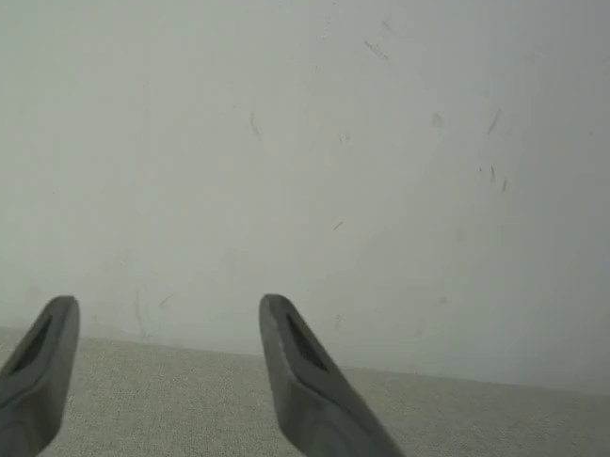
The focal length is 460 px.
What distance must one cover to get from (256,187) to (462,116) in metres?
0.240

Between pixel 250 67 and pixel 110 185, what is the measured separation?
0.699 ft

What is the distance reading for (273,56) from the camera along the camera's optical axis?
20.47 inches

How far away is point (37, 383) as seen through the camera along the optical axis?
7.5 centimetres

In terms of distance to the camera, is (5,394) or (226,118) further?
(226,118)

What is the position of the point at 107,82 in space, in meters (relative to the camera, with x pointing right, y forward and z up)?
(-0.219, 0.495, 0.167)

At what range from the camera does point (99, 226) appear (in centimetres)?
54.1

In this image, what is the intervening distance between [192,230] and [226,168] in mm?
88

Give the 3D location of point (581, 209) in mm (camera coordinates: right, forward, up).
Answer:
(318, 636, 22)

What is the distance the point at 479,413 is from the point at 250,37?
1.417 feet

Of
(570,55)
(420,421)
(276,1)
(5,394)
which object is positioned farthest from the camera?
(570,55)

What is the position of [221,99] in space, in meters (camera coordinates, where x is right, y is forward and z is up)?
(-0.093, 0.523, 0.146)

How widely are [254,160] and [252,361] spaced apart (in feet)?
0.752

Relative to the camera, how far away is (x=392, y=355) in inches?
26.02

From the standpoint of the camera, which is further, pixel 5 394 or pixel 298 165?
pixel 298 165

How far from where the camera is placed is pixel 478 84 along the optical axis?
568mm

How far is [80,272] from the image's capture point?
0.555m

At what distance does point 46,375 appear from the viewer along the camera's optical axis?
0.252 ft

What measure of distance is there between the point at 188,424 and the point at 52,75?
406 mm

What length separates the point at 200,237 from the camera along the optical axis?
56.8 cm

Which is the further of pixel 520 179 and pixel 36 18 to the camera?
pixel 520 179

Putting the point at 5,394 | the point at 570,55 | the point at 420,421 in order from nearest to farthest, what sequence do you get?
the point at 5,394, the point at 420,421, the point at 570,55

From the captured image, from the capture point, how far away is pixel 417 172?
0.588m
